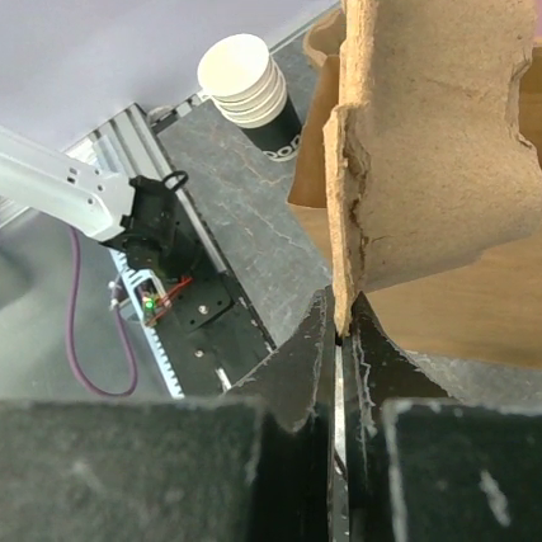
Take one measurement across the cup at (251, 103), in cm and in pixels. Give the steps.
Real size ≈ 7.9 cm
Edges: (234, 122), (281, 72)
Size in pixels = sqrt((281 - 234)^2 + (122 - 72)^2) = 69 px
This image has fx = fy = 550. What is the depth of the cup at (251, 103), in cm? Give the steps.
Distance = focal length * real size / size in pixels = 550 * 7.9 / 69 = 63.0 cm
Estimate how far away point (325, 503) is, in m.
0.061
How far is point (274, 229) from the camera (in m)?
0.702
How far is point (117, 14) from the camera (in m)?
0.757
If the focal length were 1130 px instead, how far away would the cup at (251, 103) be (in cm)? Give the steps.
Distance = focal length * real size / size in pixels = 1130 * 7.9 / 69 = 129.4 cm
